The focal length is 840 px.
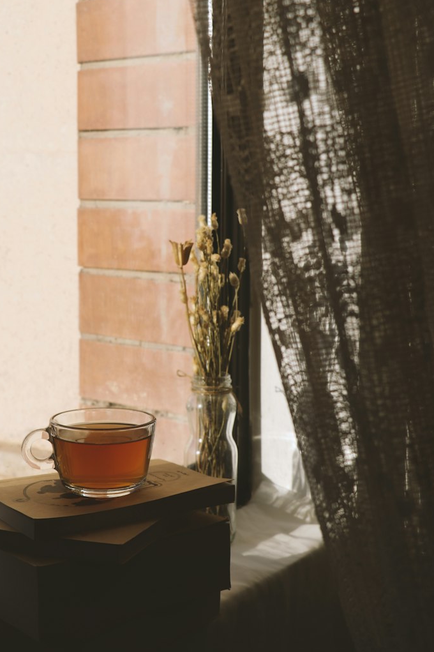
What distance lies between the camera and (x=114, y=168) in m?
1.19

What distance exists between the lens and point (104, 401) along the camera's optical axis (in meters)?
1.25

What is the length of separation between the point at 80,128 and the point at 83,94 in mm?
46

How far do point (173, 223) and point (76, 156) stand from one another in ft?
0.54

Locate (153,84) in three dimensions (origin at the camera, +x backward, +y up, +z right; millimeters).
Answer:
(-1179, 340, -89)

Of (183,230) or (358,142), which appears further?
(183,230)

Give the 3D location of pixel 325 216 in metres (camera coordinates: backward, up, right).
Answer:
(-0.71, 0.09, 0.09)

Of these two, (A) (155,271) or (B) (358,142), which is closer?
(B) (358,142)

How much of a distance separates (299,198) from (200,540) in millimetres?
358

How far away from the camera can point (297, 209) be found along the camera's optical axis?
0.71 metres

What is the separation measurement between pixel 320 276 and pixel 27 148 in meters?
0.56

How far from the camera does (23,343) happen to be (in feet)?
3.73

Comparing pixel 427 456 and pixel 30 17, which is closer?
pixel 427 456

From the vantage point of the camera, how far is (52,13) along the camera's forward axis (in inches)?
44.1

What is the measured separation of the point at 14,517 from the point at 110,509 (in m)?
0.09

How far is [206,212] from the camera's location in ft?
4.03

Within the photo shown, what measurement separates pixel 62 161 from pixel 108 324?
0.80 ft

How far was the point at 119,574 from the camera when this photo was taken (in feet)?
2.51

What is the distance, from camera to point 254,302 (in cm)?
130

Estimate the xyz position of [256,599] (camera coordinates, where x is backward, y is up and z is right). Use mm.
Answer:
(-1017, -326, 46)

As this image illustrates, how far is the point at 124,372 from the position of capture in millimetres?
1243
